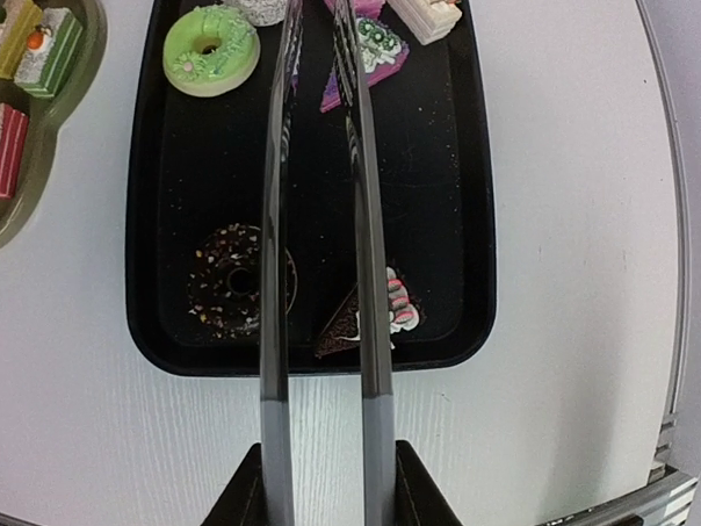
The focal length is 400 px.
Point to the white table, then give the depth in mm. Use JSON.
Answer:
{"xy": [575, 211], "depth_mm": 297}

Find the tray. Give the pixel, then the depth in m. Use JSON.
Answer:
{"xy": [479, 211], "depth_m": 0.264}

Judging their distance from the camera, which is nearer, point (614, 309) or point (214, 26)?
point (214, 26)

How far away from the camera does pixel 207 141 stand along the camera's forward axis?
0.830 feet

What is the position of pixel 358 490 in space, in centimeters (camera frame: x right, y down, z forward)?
(0.7, 17.0, 26.6)

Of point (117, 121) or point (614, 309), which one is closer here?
point (117, 121)

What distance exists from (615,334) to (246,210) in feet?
1.074

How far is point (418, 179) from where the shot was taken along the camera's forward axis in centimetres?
27.5

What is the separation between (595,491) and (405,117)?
0.392m

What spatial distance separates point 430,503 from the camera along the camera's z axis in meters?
0.068

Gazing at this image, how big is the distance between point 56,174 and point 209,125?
12.5 centimetres

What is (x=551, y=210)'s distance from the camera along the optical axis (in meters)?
0.293

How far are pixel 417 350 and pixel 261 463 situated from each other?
0.192 metres

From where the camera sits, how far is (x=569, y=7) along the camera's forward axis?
0.305m

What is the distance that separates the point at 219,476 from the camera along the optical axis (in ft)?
0.822

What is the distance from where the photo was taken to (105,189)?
0.792 feet

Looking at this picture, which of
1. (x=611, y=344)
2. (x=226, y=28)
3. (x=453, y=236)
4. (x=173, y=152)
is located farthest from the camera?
(x=611, y=344)

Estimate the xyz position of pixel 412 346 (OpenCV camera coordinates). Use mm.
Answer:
(42, 57, 266)

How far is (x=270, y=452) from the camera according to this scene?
0.252ft
